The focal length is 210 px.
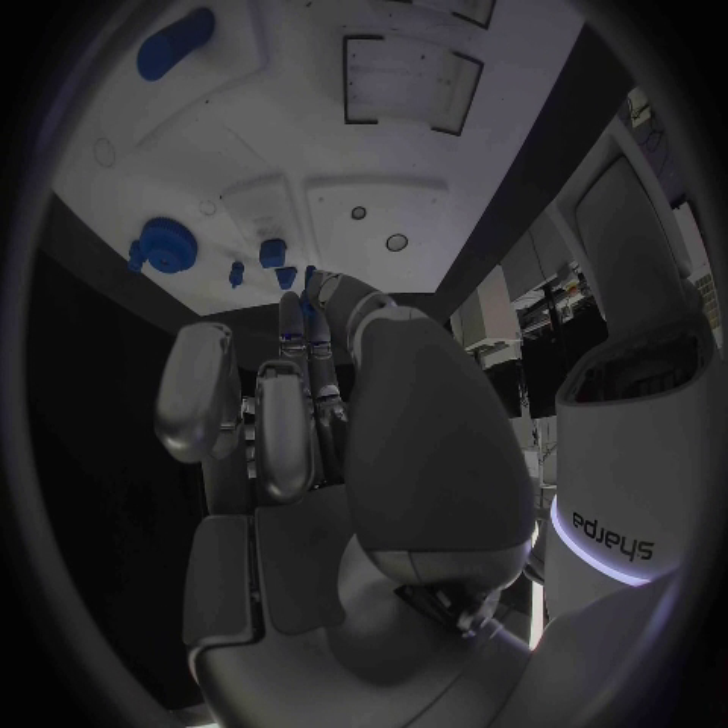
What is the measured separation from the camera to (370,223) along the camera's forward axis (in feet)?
0.534

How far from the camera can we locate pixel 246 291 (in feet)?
0.792

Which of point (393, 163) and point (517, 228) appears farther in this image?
point (517, 228)

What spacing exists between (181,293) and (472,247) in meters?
0.378

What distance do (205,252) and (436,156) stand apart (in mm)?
221

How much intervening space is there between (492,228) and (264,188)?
218 mm

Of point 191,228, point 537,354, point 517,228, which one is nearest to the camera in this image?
point 191,228

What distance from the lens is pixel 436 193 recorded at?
134 mm

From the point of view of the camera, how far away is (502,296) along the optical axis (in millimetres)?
1284

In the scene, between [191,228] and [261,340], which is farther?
[261,340]

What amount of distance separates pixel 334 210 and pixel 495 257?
0.209 metres

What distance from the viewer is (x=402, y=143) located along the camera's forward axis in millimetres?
104

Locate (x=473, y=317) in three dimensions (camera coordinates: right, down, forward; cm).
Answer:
(79.2, -25.3, 126.5)

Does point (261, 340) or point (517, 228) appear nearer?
point (517, 228)

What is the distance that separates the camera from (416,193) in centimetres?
13.5

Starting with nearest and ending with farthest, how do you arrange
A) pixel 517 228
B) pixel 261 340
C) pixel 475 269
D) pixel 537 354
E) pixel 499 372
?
pixel 517 228, pixel 475 269, pixel 261 340, pixel 537 354, pixel 499 372

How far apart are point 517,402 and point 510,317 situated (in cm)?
52.2

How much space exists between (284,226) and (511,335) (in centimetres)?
167.7

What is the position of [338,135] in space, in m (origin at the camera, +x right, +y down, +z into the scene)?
(-0.013, -0.116, 0.098)

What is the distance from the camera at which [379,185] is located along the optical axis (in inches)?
5.07

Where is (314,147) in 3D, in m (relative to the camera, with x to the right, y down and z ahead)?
(-0.029, -0.113, 0.104)

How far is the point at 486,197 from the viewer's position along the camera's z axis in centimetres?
13.9

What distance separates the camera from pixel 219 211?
0.128 meters
